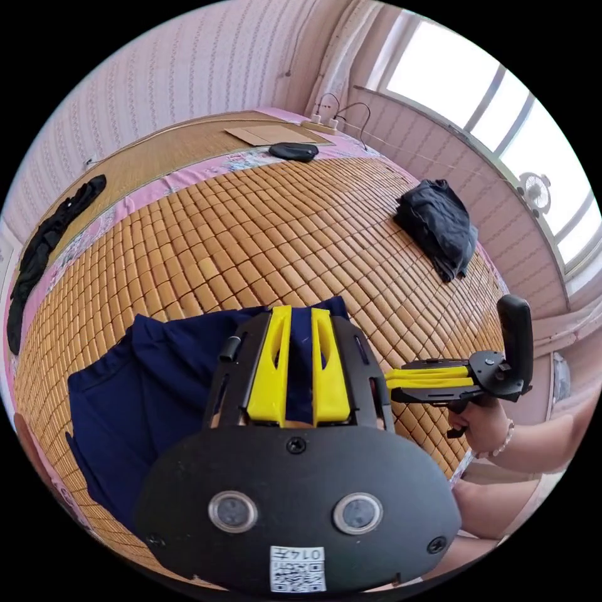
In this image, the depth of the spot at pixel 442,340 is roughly 28.2 centimeters.
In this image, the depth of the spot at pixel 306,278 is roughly 27.6 centimeters.
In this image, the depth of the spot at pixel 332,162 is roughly 48.5 centimeters.
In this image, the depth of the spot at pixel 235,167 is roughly 37.9 centimeters.
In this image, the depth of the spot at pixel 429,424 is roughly 21.3 centimeters.
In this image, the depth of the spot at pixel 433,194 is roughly 36.4 centimeters.
